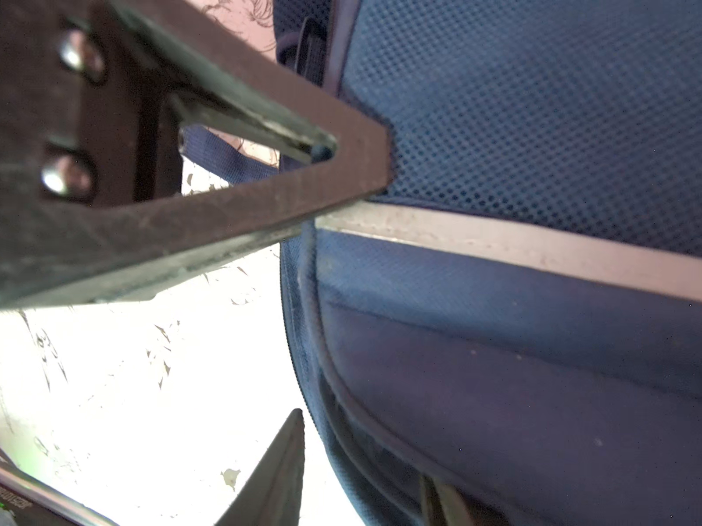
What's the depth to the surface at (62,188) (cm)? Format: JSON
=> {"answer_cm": 5.0}
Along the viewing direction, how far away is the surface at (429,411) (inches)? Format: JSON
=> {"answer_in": 2.7}
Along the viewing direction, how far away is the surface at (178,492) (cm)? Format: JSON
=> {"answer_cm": 23.2}
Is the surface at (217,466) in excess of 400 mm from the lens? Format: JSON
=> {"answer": false}
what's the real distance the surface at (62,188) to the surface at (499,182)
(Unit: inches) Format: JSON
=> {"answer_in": 3.2}
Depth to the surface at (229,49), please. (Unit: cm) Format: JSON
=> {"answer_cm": 6.2}
